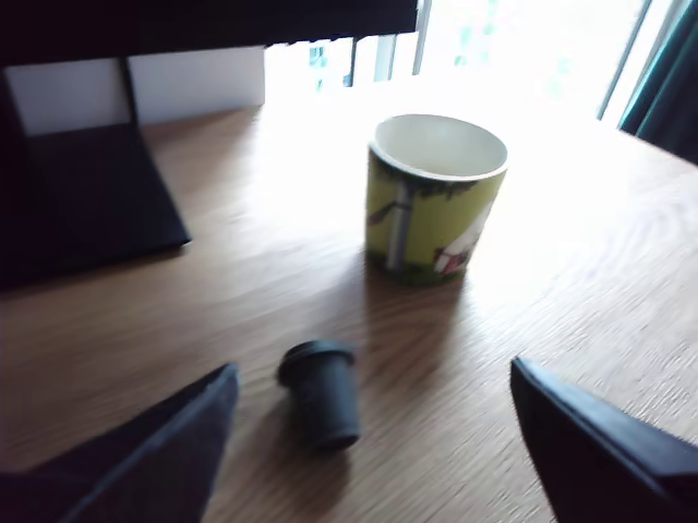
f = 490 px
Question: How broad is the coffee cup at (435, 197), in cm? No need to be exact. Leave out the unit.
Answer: 7

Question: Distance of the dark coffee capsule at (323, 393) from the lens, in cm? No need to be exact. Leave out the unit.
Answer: 21

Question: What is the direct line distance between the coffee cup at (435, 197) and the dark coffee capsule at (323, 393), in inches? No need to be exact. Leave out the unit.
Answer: 5

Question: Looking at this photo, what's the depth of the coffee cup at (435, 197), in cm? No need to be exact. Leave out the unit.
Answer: 26

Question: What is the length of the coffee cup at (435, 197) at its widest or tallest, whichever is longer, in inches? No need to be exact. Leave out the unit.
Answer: 4

